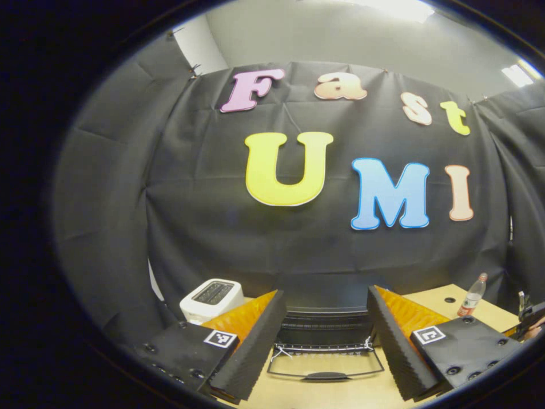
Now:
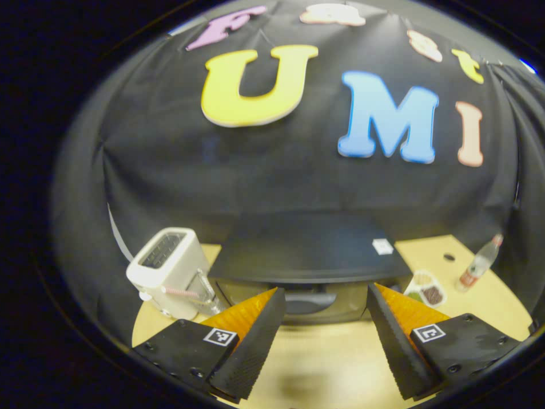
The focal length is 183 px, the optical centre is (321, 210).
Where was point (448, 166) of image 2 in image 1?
[442, 225]
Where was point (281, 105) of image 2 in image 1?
[309, 192]
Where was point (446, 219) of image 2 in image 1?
[446, 269]
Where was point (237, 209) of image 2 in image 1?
[269, 270]
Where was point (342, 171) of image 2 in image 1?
[354, 240]
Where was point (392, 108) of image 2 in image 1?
[391, 187]
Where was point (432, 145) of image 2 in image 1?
[426, 212]
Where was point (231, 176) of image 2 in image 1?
[267, 244]
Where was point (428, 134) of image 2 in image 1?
[421, 204]
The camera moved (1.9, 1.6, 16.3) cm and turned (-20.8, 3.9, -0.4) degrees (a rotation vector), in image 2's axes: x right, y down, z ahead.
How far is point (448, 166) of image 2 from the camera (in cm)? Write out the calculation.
In image 1: (442, 225)
Lens distortion: too large to triangulate
Depth ≈ 57.8 cm
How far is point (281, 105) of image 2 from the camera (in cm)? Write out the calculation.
In image 1: (309, 192)
Lens distortion: too large to triangulate
Depth ≈ 42.1 cm
